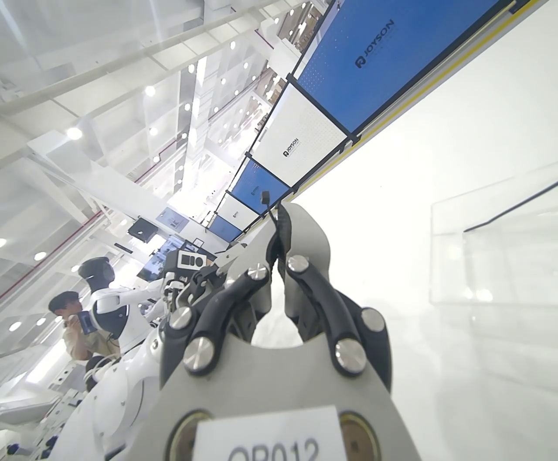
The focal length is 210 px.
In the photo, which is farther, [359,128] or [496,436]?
[359,128]

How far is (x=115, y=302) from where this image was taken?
4.360ft

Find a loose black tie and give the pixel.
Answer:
[537,195]

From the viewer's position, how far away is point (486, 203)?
7.04 inches

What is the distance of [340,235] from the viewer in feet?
1.169

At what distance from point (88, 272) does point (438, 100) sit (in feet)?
6.871

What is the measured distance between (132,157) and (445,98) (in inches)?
291.33

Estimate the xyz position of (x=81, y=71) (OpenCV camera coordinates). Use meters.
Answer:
(-4.428, -3.255, 4.234)

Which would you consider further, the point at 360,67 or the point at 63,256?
the point at 63,256

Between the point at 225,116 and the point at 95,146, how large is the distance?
12.261 ft

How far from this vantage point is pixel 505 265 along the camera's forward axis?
0.466 feet

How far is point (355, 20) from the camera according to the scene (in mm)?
1642

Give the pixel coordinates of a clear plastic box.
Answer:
(492, 245)

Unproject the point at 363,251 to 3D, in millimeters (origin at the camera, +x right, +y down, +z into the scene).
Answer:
(115, 44, 280)

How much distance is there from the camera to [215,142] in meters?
6.636

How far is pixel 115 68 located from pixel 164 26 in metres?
1.758

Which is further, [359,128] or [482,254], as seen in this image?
[359,128]

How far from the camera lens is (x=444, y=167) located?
0.807ft

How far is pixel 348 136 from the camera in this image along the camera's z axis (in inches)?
92.23
